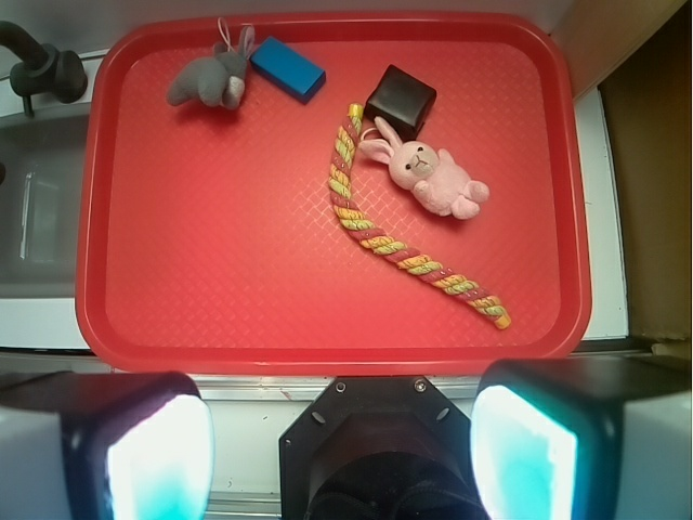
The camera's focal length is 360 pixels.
Q1. Estimate the camera's range to the surface at (63, 20). (Unit: centimetres) Leave out the unit.
A1. 29

Q2. How far off is the surface at (369, 217) from whoever took this picture? (Unit: centimetres) Leave out the unit.
A2. 29

Q3. Find a pink plush bunny and give the pixel.
A3. (433, 174)

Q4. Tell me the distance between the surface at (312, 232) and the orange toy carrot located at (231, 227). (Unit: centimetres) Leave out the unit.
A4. Can't see any orange toy carrot.

Q5. What is the distance between the camera and the black block? (Unit: centimetres) Leave out the unit.
A5. 28

Q6. Let me know the depth of the gray animal. (Unit: centimetres) Leave out the unit.
A6. 26

